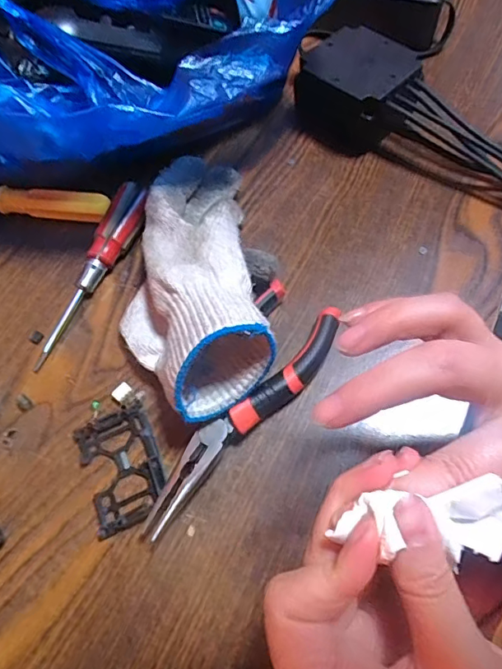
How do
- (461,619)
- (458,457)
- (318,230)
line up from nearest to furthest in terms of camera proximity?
(461,619) < (458,457) < (318,230)

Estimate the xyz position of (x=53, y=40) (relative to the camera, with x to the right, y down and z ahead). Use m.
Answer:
(-0.120, -0.179, 0.301)

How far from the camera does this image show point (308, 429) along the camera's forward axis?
0.947 ft

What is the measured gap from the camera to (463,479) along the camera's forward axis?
6.34 inches

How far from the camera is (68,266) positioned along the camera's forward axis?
35.4cm

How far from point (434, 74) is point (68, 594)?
457 millimetres

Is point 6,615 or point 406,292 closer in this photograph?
point 6,615

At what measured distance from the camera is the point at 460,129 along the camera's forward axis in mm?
340

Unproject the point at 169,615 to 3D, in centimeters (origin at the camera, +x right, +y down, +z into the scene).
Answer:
(-3.9, 13.6, 25.7)

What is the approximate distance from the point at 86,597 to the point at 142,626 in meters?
0.032

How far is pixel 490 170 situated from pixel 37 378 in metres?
0.336

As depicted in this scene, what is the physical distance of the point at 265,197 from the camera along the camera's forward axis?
37.1cm

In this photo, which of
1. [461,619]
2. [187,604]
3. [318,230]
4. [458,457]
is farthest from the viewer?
[318,230]

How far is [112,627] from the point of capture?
0.841 feet

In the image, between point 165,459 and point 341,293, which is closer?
point 165,459

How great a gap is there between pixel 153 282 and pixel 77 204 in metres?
0.112

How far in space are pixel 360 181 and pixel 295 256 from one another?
0.086 metres

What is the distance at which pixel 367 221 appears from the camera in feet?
1.157

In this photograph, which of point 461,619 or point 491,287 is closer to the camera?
point 461,619

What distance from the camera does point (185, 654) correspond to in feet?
0.817

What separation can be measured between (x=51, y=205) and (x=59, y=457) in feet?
0.582

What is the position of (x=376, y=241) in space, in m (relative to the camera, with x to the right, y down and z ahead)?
(0.089, -0.066, 0.344)

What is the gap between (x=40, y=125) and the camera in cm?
28.8
